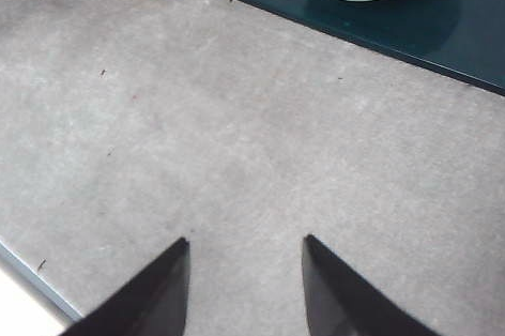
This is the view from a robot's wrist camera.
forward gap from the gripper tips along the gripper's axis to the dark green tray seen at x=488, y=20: 21.0 centimetres.
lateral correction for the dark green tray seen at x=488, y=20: Right.
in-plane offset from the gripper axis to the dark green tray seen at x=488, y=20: Right by 15.5 centimetres, then up by 2.9 centimetres.
